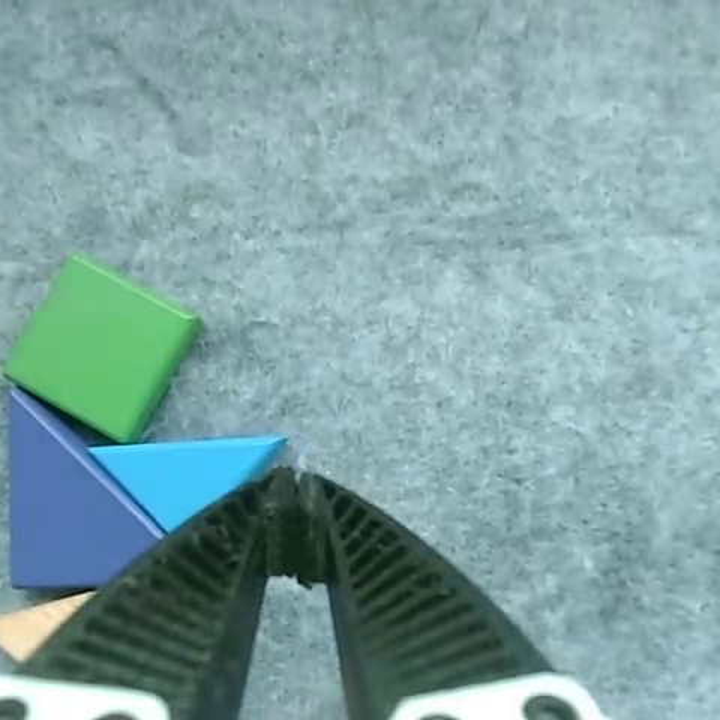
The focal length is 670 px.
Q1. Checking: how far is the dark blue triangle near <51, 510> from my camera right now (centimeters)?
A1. Somewhere near 15.7 centimeters.

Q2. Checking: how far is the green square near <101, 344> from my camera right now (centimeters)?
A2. Somewhere near 16.1 centimeters.

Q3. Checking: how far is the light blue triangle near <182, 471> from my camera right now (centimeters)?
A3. Somewhere near 15.5 centimeters.

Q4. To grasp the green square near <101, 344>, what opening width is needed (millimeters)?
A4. I'd estimate 37 millimeters.

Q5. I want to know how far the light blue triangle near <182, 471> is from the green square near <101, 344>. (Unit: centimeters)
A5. Best guess: 3.6 centimeters.

